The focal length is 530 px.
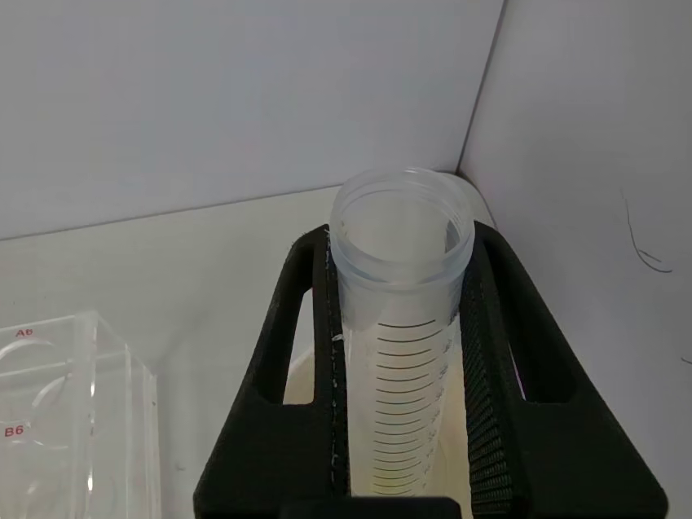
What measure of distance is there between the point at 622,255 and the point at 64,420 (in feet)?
0.697

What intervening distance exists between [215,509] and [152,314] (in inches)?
9.00

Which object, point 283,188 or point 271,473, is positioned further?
point 283,188

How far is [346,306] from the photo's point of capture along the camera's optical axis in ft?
0.386

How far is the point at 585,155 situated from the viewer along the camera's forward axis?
20.7 cm

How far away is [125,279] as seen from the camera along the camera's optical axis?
292 mm

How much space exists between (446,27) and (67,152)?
0.192m

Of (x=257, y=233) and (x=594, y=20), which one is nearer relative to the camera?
(x=594, y=20)

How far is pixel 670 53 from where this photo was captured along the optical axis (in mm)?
156

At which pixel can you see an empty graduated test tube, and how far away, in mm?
(398, 323), 115 mm

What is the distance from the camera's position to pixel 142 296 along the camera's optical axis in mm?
286

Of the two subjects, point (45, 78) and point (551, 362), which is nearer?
point (551, 362)

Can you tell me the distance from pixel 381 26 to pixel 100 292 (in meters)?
0.198

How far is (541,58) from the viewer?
0.225 m

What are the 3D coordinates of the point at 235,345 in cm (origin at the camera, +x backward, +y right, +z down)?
(-27.2, -5.6, 4.4)

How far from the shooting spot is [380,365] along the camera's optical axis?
124mm

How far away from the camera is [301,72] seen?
0.251m

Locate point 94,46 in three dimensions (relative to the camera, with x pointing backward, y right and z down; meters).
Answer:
(-0.217, -0.102, -0.087)
